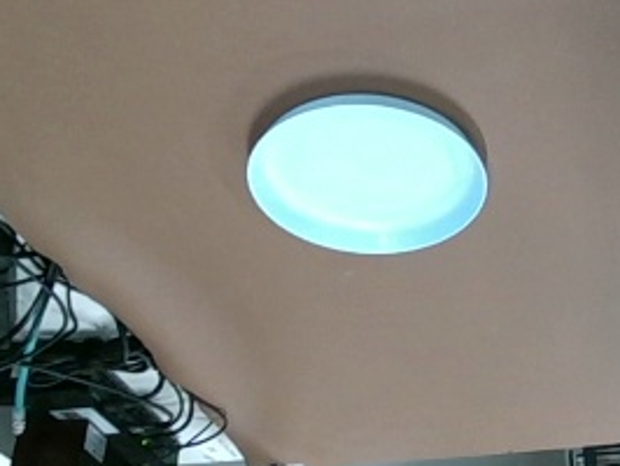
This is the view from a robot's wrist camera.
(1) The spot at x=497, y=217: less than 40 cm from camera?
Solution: no
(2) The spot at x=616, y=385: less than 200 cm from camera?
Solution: yes
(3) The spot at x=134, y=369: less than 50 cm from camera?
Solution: no
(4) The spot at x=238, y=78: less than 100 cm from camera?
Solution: yes
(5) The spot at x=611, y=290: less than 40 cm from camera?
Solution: no
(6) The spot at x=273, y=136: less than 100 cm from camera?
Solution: yes
